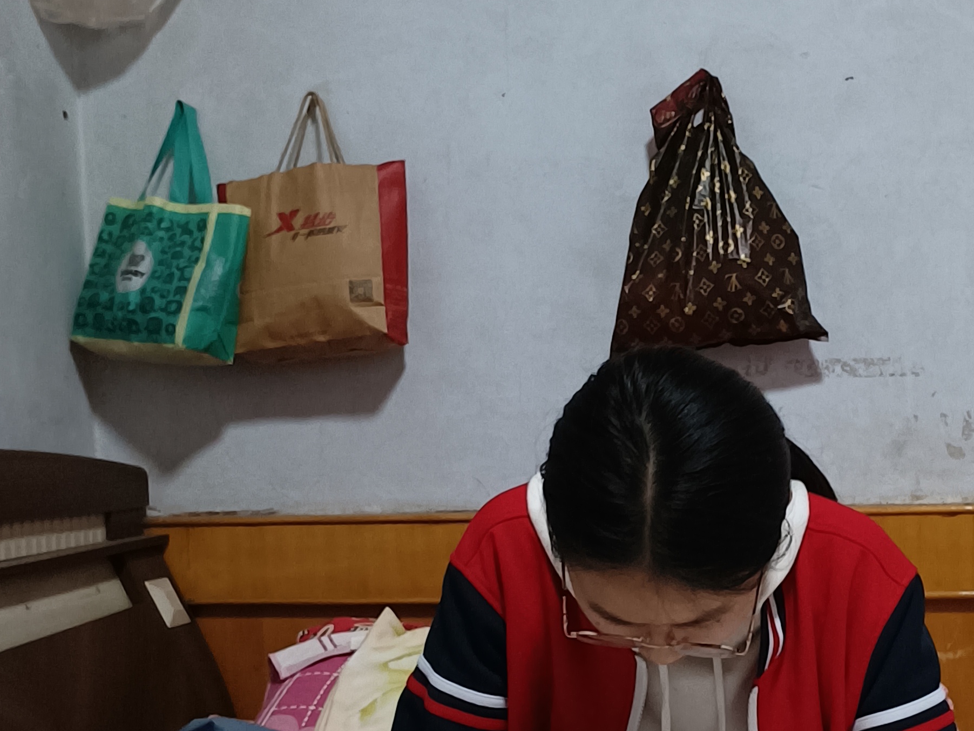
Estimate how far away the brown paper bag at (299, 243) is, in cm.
212.0
